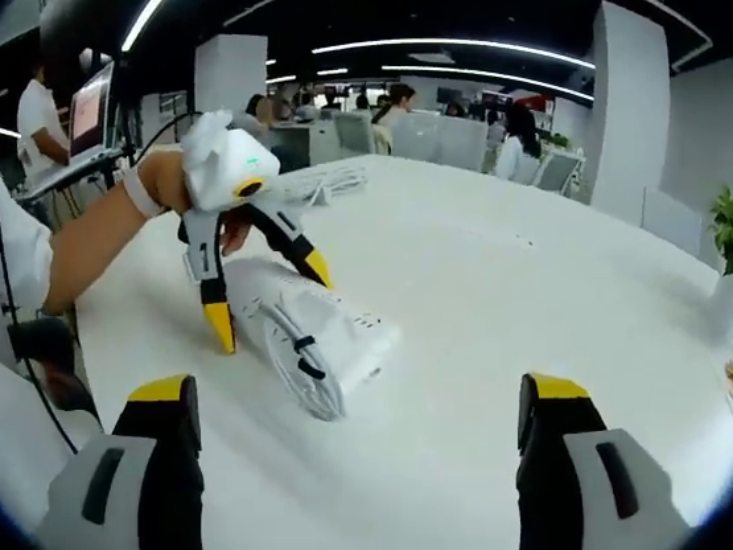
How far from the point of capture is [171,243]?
404 mm

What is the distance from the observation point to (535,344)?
24.4cm

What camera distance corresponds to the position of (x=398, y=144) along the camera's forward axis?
126.2 cm

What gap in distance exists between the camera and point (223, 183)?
0.597 feet

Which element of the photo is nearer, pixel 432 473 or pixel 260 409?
pixel 432 473

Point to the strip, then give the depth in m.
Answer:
(260, 291), 0.262 m

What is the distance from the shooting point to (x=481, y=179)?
86.2cm

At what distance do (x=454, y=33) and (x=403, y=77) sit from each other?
1328 millimetres

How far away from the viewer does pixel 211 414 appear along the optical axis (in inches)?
6.80

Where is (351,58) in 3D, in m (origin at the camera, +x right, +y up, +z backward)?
(-0.232, 3.913, -3.965)

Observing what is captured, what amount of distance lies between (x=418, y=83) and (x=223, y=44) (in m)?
3.432

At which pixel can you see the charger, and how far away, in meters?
(357, 343), 0.213 meters

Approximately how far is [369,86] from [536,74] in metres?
3.099

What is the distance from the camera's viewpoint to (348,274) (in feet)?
1.134

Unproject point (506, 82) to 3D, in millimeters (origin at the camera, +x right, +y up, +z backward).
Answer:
(2499, 3312, -3577)

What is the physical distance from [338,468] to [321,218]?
41.8 centimetres

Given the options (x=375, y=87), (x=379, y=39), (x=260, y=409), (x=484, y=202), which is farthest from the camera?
(x=375, y=87)

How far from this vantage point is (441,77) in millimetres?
3913

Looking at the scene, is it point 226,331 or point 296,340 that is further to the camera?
point 226,331
